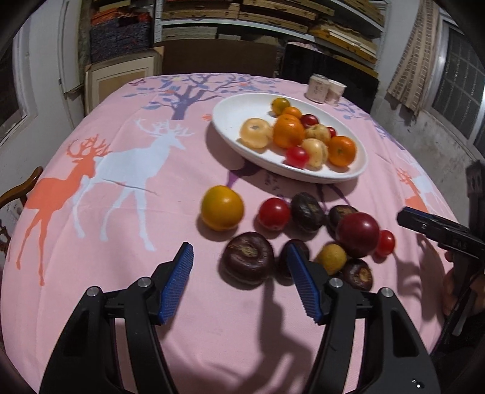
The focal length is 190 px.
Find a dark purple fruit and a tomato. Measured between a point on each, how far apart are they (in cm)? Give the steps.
Dark purple fruit: at (248, 256), depth ~ 13.2 cm
Tomato: at (273, 215), depth ~ 15.7 cm
Offset across the image ~ 3.6 cm
Depth offset = 15.7 - 13.2 = 2.5 cm
Total distance = sqrt(offset across the image**2 + depth offset**2) = sqrt(3.6**2 + 2.5**2) = 4.4 cm
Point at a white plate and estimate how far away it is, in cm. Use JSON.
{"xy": [233, 111], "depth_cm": 29.6}
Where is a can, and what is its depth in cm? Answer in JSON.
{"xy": [319, 85], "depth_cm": 45.6}
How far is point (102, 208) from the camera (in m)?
0.156
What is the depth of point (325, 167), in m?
0.243
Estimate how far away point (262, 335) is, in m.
0.108
